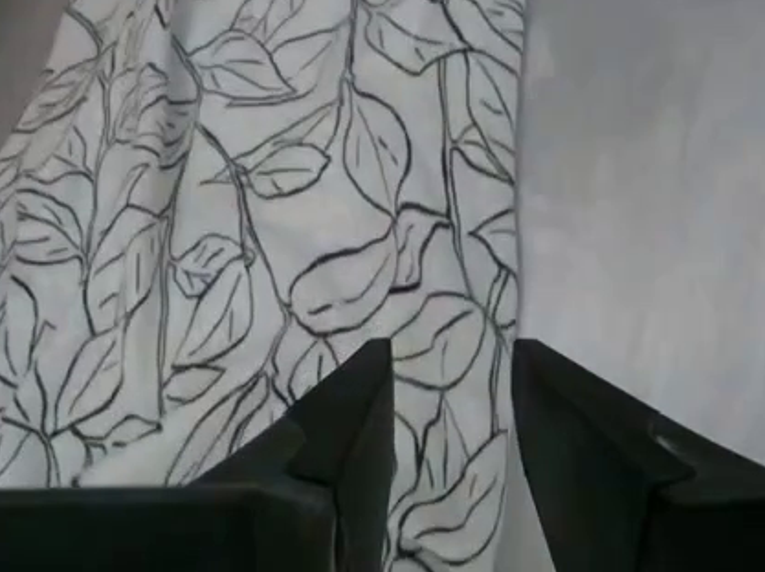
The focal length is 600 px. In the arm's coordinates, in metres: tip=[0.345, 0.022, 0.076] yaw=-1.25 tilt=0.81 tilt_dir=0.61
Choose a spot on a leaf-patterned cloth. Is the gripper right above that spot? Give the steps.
Leaf-patterned cloth: pixel (233, 213)
Spot straight below the gripper: (503, 429)
Error right in the picture ~ -0.095 m
Error up in the picture ~ 0.084 m
Picture right, in the arm's axes = (cos(yaw), sin(yaw)) = (cos(-1.25), sin(-1.25)) = (0.315, -0.949)
Picture up, in the arm's axes = (-sin(yaw), cos(yaw)) = (0.949, 0.315)
Move = error right * picture right + error up * picture up = -0.095 * (0.315, -0.949) + 0.084 * (0.949, 0.315) = (0.050, 0.117) m
Target = tip + move = (0.345, 0.022) + (0.050, 0.117) = (0.395, 0.139) m
Distance to move = sqrt(0.050**2 + 0.117**2) = 0.127 m
Lined up (within 0.02 m)? 0.127 >= 0.02, so no
